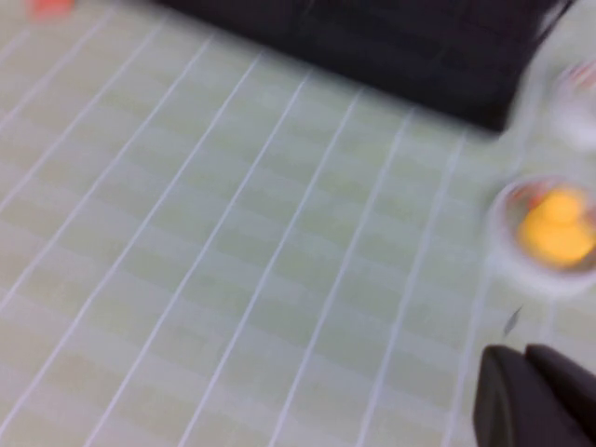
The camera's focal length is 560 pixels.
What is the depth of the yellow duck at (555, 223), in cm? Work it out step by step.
True size ≈ 5.1 cm
Opposite edges: (537, 205), (587, 255)
Apparent size = sqrt((587 - 537)^2 + (255 - 205)^2) = 71 px
Distance = focal length * true size / apparent size = 560 * 5.1 / 71 = 40.2 cm
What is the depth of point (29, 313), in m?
0.36
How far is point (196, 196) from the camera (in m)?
0.43
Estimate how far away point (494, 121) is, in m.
0.48
